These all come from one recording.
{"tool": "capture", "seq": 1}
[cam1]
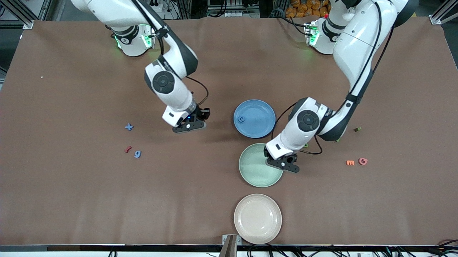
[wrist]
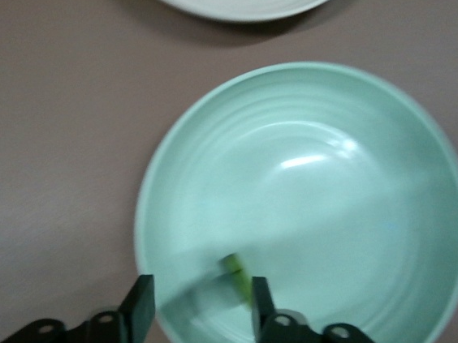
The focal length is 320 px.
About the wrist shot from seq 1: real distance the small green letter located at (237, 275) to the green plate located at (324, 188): 8 centimeters
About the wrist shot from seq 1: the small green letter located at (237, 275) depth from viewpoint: 20 centimeters
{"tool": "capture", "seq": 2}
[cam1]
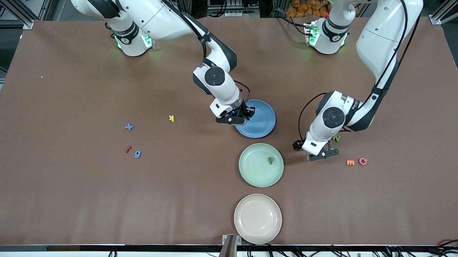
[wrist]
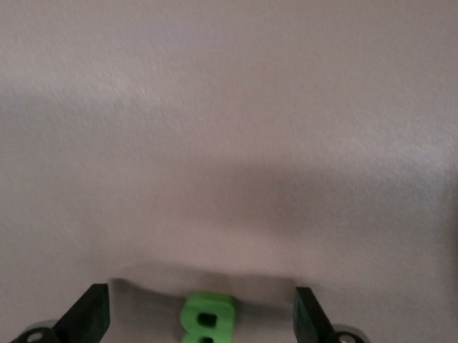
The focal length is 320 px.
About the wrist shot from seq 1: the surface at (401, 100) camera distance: 20 centimeters
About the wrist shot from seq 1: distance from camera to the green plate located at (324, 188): 21 centimeters
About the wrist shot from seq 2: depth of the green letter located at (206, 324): 15 centimeters
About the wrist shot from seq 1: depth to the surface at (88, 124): 20 centimeters
